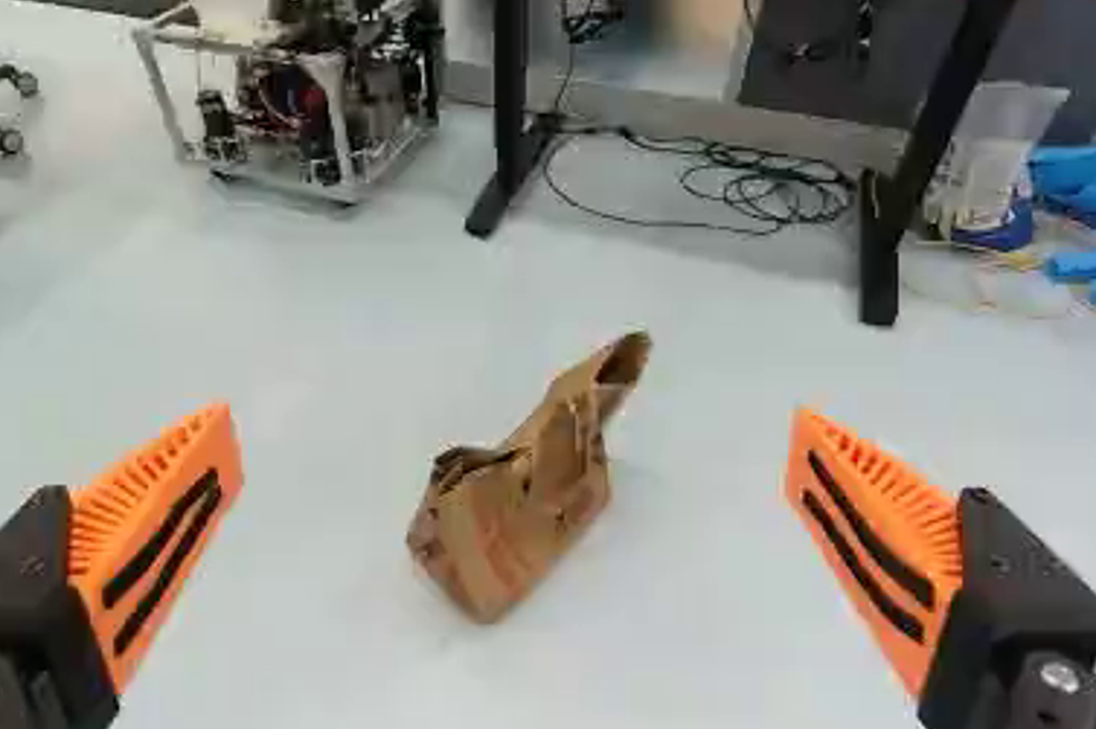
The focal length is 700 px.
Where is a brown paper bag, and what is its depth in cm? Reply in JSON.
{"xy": [501, 512], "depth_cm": 84.9}
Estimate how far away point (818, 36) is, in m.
1.616
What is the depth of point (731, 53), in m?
1.717
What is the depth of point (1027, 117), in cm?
136.0
